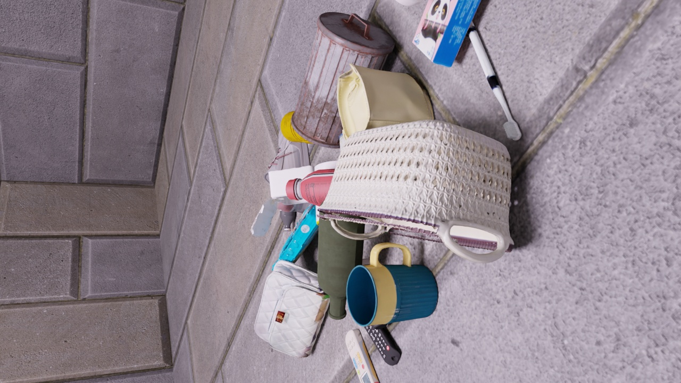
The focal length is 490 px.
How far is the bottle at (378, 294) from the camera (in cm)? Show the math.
Edge pixels: (378, 264), (378, 325)
True size ≈ 10.1 cm
Apparent size = 325 - 264 = 61 px
Distance from the camera = focal length · true size / apparent size = 490 · 10.1 / 61 = 81.1 cm
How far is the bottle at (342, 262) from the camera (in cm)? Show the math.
Edge pixels: (342, 220), (338, 319)
True size ≈ 15.8 cm
Apparent size = √((342 - 338)² + (319 - 220)²) = 99 px
Distance from the camera = focal length · true size / apparent size = 490 · 15.8 / 99 = 78.2 cm
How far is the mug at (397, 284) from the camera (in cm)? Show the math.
Edge pixels: (346, 286), (437, 286)
True size ≈ 13.1 cm
Apparent size = 437 - 346 = 91 px
Distance from the camera = focal length · true size / apparent size = 490 · 13.1 / 91 = 70.5 cm
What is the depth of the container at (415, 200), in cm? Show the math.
Edge pixels: (327, 192), (513, 245)
True size ≈ 24.1 cm
Apparent size = √((513 - 327)² + (245 - 192)²) = 193 px
Distance from the camera = focal length · true size / apparent size = 490 · 24.1 / 193 = 61.2 cm
